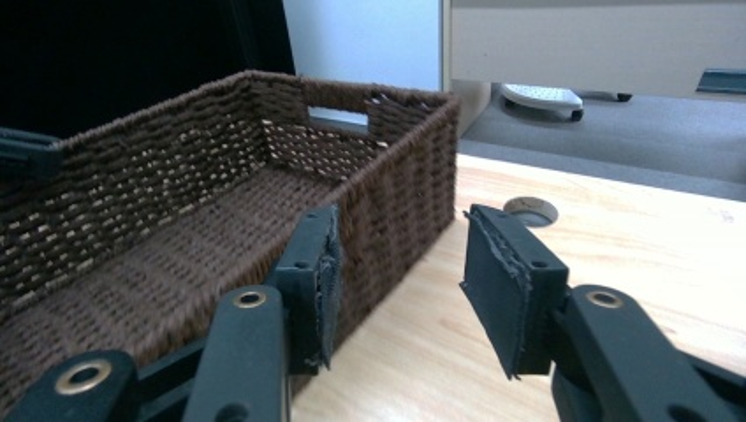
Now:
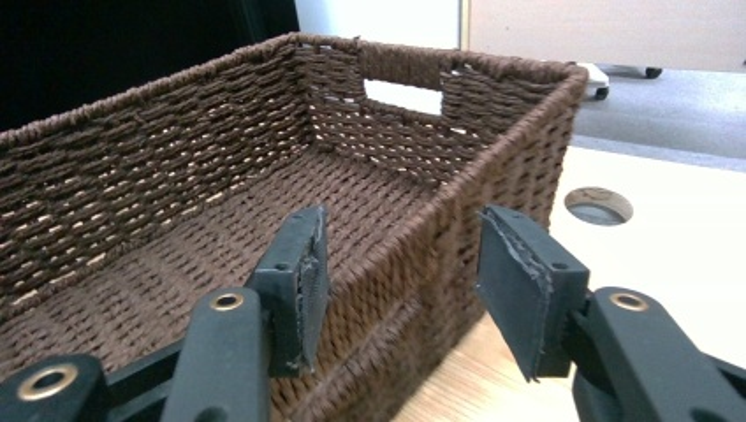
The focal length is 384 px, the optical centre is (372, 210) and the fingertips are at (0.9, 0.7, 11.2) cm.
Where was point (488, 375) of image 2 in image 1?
[431, 339]
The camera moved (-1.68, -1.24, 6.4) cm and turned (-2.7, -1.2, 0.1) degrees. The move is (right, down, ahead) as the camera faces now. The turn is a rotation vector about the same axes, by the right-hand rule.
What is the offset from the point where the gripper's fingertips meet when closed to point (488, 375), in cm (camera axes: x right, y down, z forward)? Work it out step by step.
Same point in image 1: (431, 339)
Lens distortion: small
Corrected for the turn = (431, 339) rotated by (2.7, 1.2, -0.1) degrees = (439, 319)
Parallax in y = 319 - 375 = -56 px
Pixels from centre = 319 - 210 = 109 px
Depth = (focal length * move down - pixels from centre * move ahead) / parallax = (384 * (-1.24) - 109 * 6.4) / (-56) = (-476.16 - 697.6) / (-56) = -1173.76 / (-56) = 21.0 cm
Right of the camera = (x - centre x) * depth / focal length = (488 - 372) * 21.0 / 384 = 6.3 cm
Down from the camera = (y - centre y) * depth / focal length = (375 - 210) * 21.0 / 384 = 9.0 cm
From the fingertips = (right, down, depth) - fingertips = (6.3, 9.0, 21.0) - (0.9, 0.7, 11.2) = (5.4, 8.3, 9.8) cm
Between the fingers? no
